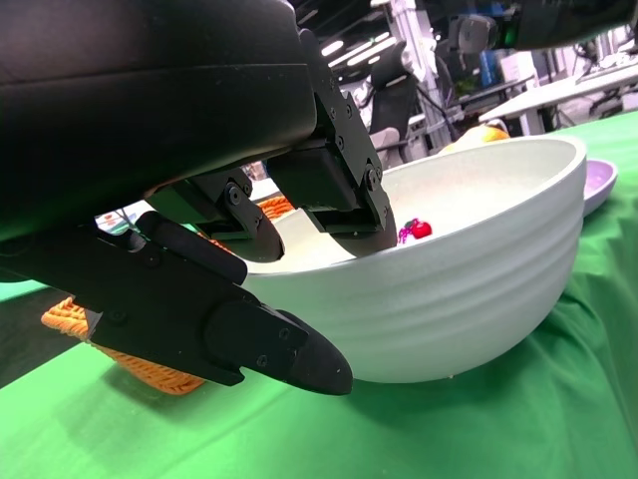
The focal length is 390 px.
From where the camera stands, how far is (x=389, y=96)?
2.271m

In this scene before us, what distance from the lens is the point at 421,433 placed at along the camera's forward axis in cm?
18.0

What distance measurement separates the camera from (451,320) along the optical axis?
0.144 m

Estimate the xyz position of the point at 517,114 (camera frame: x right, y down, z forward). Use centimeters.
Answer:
(74.7, -48.9, 150.0)

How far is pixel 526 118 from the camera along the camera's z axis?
5.169ft

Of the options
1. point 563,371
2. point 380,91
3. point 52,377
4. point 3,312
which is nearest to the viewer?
point 563,371

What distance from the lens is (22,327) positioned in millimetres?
719

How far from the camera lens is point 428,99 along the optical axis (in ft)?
8.395

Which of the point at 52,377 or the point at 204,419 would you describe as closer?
the point at 204,419

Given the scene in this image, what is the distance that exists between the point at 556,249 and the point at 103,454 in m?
0.298

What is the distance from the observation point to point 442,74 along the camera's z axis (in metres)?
2.799

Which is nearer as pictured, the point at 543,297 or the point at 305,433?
the point at 543,297

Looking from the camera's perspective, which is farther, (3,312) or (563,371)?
(3,312)

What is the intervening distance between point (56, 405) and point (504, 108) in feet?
5.809

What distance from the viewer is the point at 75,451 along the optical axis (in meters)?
0.272

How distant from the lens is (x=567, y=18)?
0.322 metres

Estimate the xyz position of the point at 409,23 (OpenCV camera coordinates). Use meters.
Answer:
(0.527, -1.365, 2.434)

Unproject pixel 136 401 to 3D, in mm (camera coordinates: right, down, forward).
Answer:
(-152, 130, 310)

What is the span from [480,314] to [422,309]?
2.1 cm

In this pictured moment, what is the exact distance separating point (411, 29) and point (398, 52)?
0.454 metres

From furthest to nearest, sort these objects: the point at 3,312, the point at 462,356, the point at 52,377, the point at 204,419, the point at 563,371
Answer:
the point at 3,312 → the point at 52,377 → the point at 204,419 → the point at 563,371 → the point at 462,356

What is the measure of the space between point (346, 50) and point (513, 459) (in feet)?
20.802

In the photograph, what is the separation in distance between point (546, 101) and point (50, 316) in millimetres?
1644
